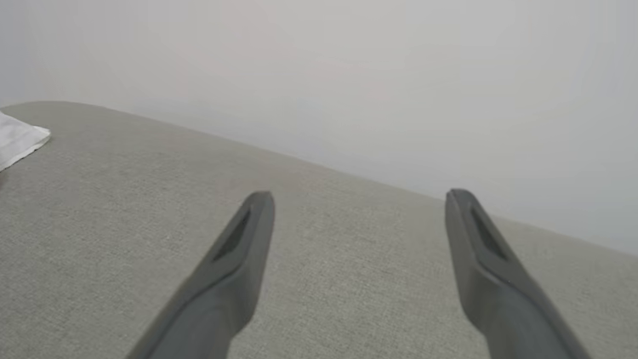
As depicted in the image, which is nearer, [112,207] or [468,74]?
[112,207]

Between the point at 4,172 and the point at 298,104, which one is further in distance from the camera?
the point at 298,104

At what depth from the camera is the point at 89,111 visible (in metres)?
0.57

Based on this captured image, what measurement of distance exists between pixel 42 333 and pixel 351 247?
21.8 cm

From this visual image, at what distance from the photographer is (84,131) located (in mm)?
517

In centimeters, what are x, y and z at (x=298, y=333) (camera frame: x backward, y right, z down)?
(-28.6, -1.3, 10.0)

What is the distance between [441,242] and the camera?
0.37 m

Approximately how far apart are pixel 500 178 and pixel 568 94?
5.52 inches

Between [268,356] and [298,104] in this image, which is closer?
[268,356]

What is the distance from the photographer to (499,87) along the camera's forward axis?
48.9 cm

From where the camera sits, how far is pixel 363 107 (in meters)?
0.58

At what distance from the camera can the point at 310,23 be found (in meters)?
0.54

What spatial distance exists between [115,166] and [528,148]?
483 millimetres

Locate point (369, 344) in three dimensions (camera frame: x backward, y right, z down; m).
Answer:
(-0.280, 0.033, 0.105)

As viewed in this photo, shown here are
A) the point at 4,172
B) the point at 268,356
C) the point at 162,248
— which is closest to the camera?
the point at 268,356

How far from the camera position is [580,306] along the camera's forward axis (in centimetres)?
31.4

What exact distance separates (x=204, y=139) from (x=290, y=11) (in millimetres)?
205

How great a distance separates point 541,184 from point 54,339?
0.53 m

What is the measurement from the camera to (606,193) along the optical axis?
0.51m

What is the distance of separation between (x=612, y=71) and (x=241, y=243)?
1.644ft

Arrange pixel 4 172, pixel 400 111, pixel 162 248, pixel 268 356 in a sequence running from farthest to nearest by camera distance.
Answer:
pixel 400 111 → pixel 4 172 → pixel 162 248 → pixel 268 356

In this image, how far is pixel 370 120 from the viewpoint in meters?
0.58

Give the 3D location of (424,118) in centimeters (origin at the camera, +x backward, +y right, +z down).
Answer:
(-54.8, 14.3, -8.1)
